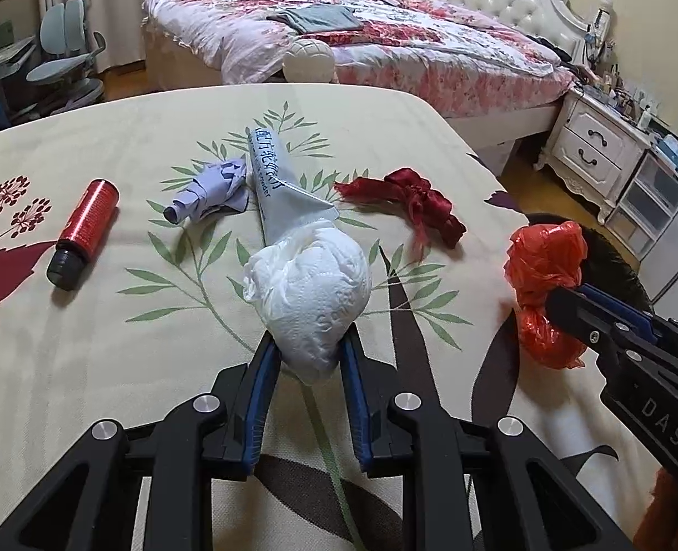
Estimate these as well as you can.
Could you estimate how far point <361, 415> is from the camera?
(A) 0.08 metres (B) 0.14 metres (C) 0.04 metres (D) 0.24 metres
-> A
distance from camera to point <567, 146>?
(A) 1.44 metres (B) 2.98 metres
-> A
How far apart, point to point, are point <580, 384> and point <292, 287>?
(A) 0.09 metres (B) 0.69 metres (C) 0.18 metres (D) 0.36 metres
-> C
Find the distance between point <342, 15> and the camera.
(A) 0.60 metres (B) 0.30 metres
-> A
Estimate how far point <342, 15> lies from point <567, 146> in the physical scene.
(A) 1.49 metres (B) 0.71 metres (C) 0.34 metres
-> A
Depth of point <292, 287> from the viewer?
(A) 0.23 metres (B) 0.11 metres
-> B
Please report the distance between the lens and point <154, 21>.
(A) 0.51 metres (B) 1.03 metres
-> B
